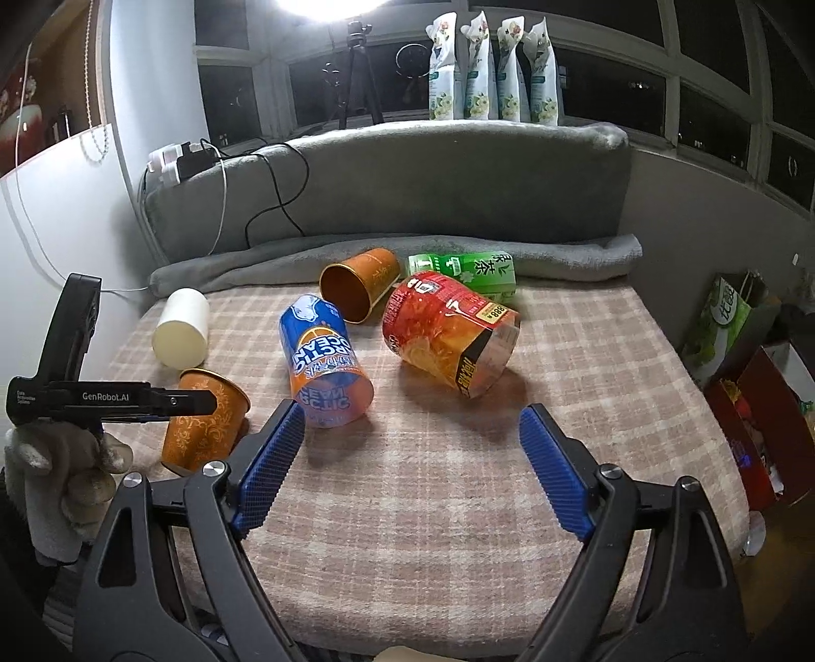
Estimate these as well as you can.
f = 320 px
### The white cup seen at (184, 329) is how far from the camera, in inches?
11.5

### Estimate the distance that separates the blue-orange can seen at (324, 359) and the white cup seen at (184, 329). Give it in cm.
20.6

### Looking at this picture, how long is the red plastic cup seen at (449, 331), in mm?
113

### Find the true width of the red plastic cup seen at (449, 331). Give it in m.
0.075

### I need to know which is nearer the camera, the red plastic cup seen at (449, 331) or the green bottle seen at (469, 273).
red plastic cup

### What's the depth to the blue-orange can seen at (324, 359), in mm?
226

